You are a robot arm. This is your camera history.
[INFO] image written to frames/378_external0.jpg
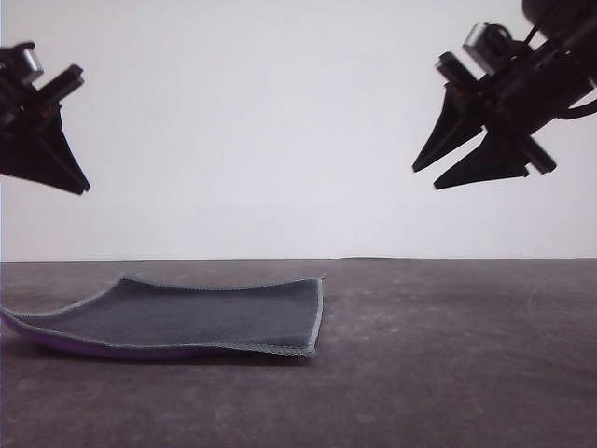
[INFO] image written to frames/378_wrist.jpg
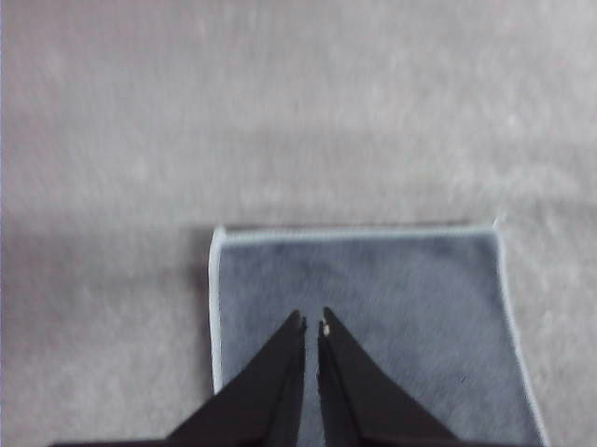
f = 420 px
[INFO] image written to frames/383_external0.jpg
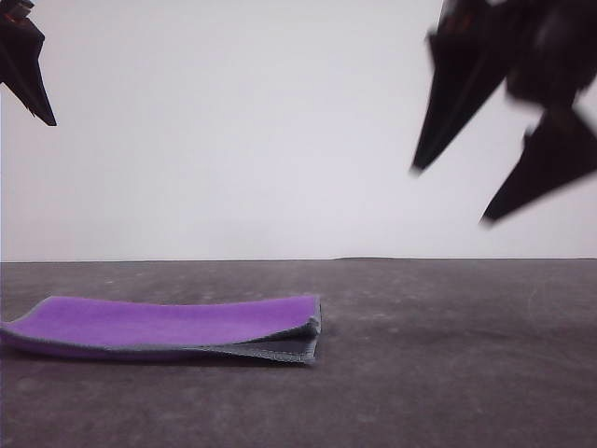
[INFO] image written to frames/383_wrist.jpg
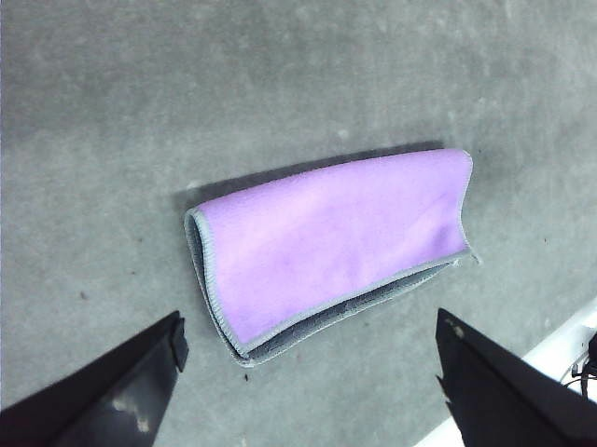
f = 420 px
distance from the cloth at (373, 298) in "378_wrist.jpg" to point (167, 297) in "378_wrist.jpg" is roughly 5.5 inches
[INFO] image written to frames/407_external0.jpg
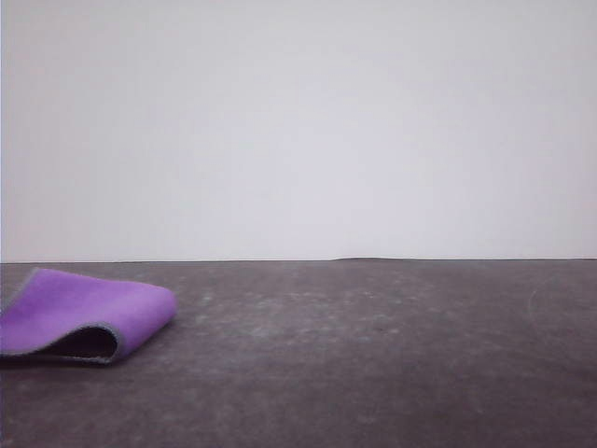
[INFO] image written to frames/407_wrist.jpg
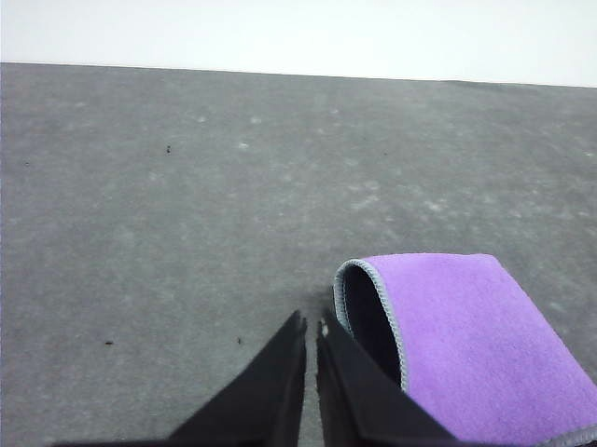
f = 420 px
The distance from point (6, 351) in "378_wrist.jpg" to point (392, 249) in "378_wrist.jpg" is 9.6 inches.
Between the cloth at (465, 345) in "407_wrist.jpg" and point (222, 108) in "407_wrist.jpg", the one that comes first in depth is the cloth at (465, 345) in "407_wrist.jpg".
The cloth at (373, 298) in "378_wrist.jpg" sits 11.9 inches from the camera.
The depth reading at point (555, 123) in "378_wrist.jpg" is 20.1 inches.
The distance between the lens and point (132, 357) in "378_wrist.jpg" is 8.6 inches.
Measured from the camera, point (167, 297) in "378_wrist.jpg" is 9.3 inches away.
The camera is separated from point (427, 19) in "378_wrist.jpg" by 18.2 inches.
